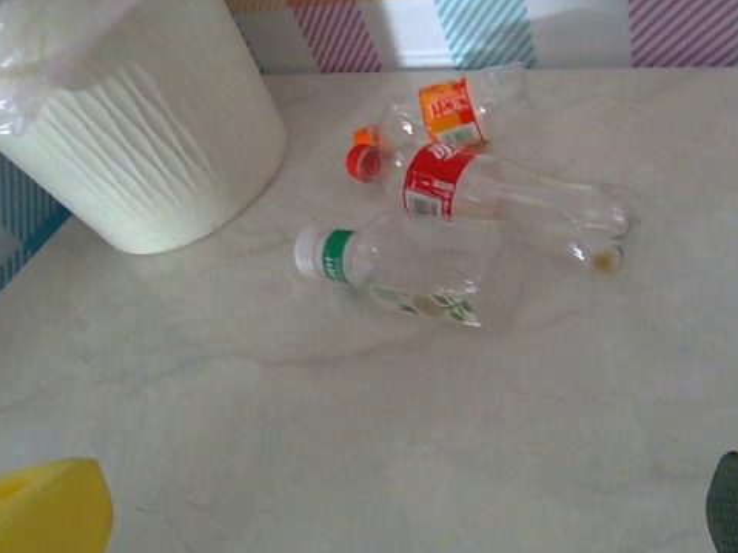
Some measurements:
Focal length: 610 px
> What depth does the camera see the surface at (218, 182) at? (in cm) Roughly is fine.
That's 55 cm.
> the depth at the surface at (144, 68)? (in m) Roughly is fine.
Maybe 0.46 m.
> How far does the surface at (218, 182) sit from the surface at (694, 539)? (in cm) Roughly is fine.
Looks like 45 cm.
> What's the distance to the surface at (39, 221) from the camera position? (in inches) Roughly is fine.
It's roughly 29 in from the lens.
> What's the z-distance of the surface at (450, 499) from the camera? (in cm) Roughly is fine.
It's 34 cm away.
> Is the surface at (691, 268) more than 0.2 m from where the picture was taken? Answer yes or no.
Yes
